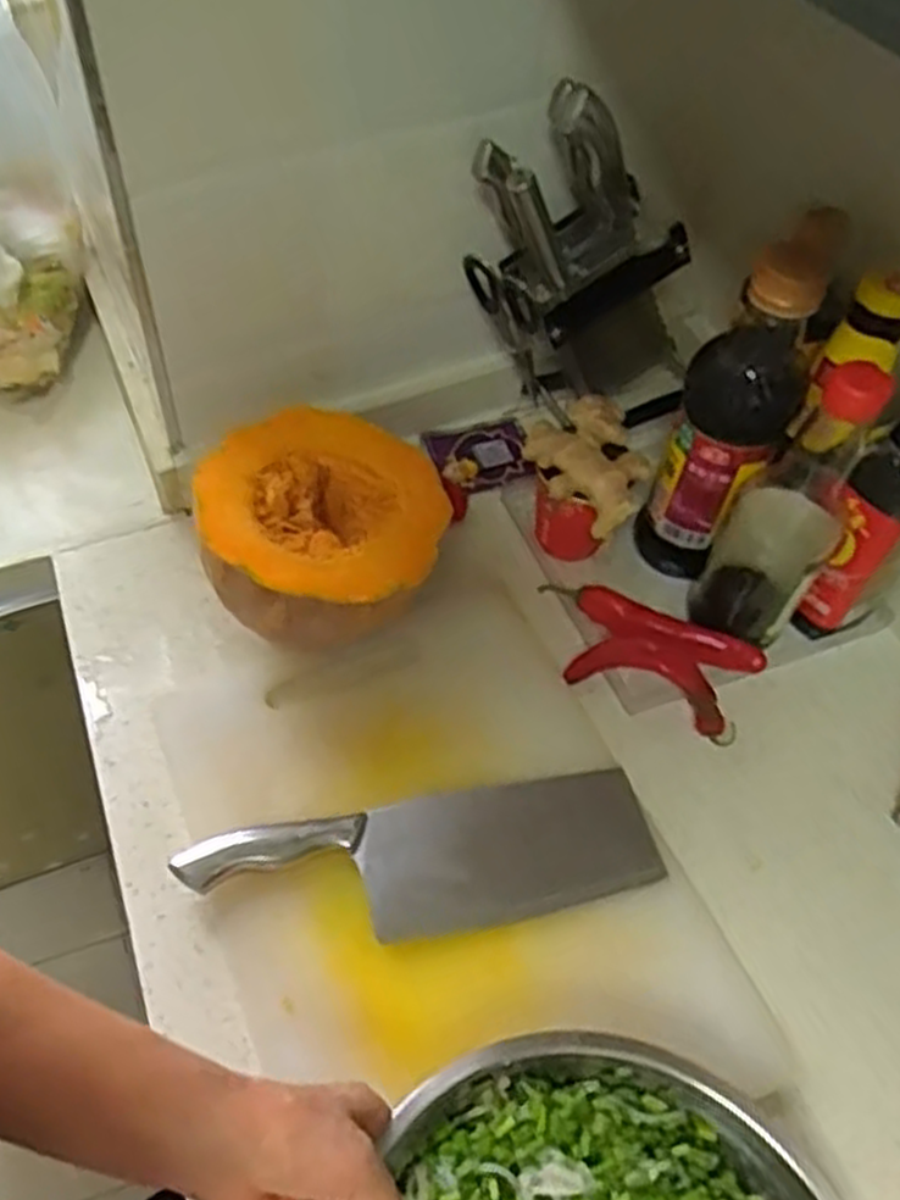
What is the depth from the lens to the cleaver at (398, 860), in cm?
61.3
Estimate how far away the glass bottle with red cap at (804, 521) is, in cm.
63.5
